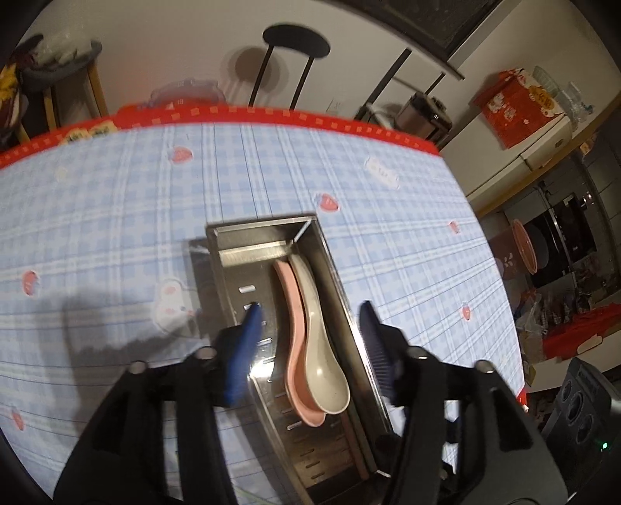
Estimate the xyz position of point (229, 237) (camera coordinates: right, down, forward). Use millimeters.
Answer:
(-65, -10, 183)

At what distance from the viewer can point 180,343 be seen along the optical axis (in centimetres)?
16.0

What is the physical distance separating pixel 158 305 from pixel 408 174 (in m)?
0.413

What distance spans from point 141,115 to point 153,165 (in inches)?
4.27

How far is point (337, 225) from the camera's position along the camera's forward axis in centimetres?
27.1

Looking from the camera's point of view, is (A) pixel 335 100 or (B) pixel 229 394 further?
(A) pixel 335 100

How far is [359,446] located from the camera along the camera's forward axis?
170 mm

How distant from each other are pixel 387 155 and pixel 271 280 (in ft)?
1.021

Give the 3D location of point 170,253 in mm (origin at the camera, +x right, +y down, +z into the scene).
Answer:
(-123, 3, 185)

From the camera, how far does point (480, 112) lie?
1174mm

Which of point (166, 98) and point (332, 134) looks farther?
point (166, 98)

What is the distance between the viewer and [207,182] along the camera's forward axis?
0.746 ft

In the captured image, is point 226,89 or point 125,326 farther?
point 226,89

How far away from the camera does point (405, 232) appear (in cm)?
31.7

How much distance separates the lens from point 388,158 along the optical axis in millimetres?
382

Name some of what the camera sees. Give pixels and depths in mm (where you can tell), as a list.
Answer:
- red box (516, 105)
- beige spoon (322, 373): 176 mm
- black stool (295, 43): 604 mm
- thin pink stick (359, 458)
- long steel utensil tray (233, 280): 199 mm
- pink spoon (293, 330): 183 mm

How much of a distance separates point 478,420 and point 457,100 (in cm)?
192.7

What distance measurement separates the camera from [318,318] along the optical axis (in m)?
0.193
